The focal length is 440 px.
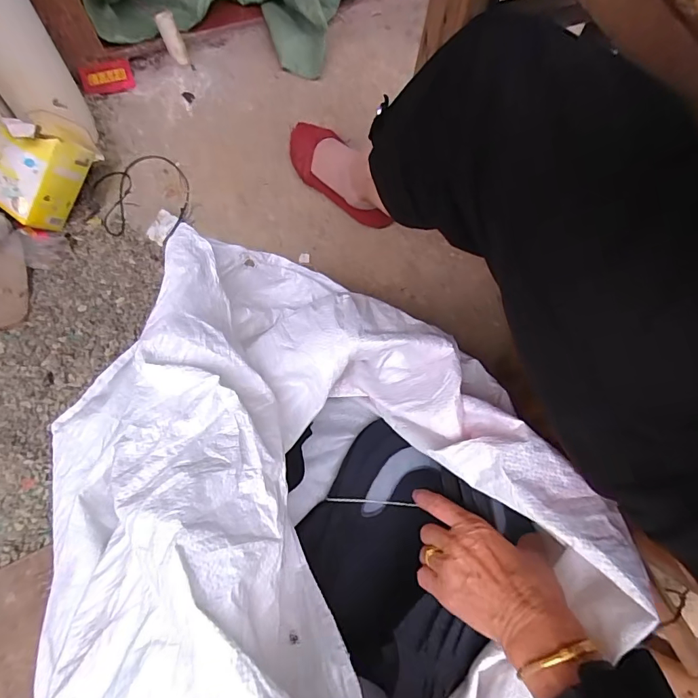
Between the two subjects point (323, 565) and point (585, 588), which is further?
point (323, 565)

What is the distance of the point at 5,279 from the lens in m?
0.642

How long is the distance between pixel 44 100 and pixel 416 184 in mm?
646

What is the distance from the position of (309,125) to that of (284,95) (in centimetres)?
9.1

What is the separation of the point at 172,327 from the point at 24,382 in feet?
1.196

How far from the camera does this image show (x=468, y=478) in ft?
1.218

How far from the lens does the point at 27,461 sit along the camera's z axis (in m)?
0.561

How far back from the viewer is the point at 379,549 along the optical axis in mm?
502

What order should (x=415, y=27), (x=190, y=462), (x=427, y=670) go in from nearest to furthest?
1. (x=190, y=462)
2. (x=427, y=670)
3. (x=415, y=27)

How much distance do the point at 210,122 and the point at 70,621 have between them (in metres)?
0.730

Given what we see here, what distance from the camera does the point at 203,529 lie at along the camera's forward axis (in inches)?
11.98

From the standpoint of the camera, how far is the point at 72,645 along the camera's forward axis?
381 millimetres

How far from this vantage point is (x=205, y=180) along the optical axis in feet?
2.380

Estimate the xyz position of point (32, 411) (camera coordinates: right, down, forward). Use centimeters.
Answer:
(-44.1, 8.6, 59.1)

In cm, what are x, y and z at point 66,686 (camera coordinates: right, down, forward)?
(-23.5, 28.0, 35.9)

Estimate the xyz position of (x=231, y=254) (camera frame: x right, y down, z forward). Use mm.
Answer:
(-133, -107, 486)

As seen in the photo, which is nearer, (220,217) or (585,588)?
(585,588)

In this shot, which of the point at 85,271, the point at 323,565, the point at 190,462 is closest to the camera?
the point at 190,462

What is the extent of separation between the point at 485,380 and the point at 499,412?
112 mm

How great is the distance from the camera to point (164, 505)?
308 mm

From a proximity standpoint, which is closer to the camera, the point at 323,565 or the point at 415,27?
the point at 323,565

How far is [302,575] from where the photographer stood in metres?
0.427

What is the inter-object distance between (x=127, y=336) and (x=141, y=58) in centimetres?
51.1
